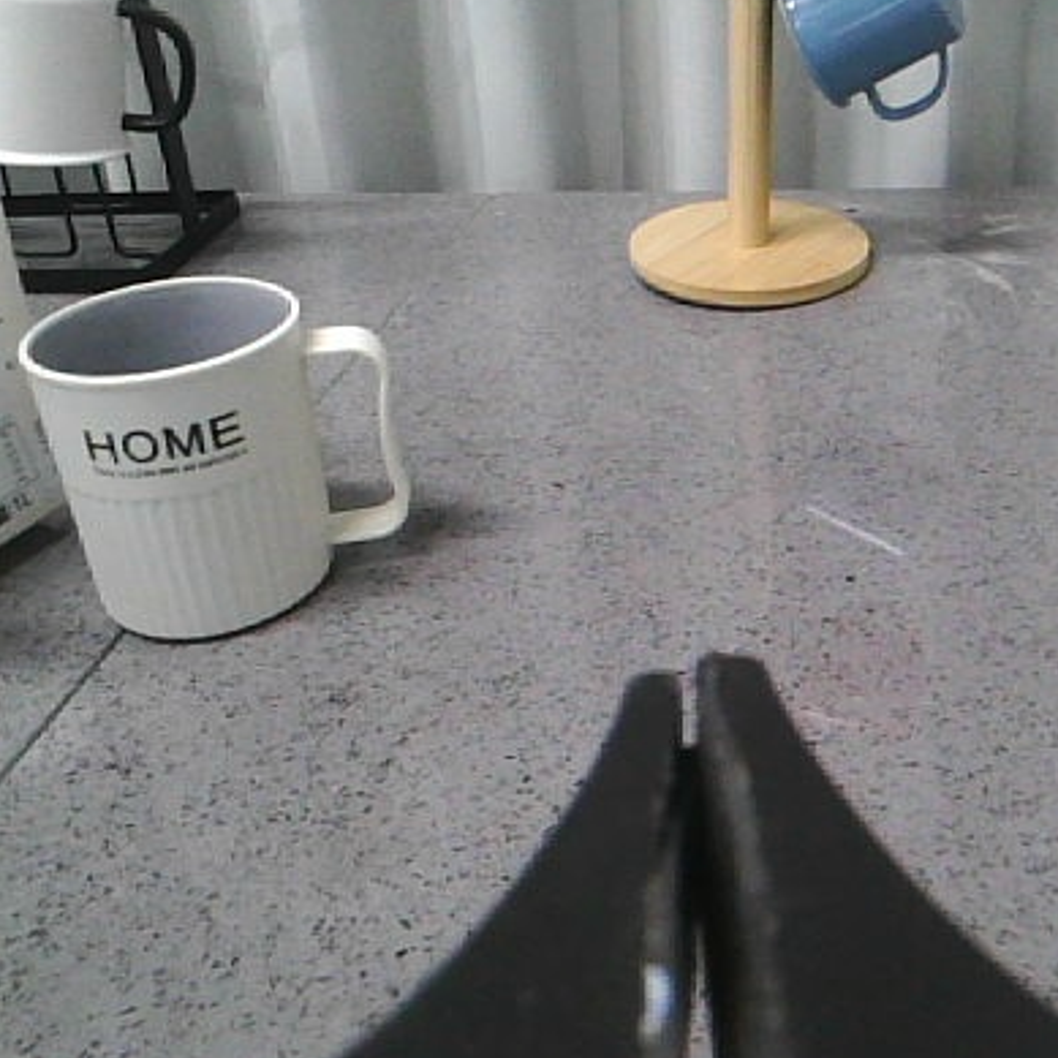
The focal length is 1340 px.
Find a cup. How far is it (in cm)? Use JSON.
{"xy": [189, 466], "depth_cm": 40.2}
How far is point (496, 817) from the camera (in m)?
0.356
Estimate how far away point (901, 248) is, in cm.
71.3
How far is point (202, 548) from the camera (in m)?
0.416
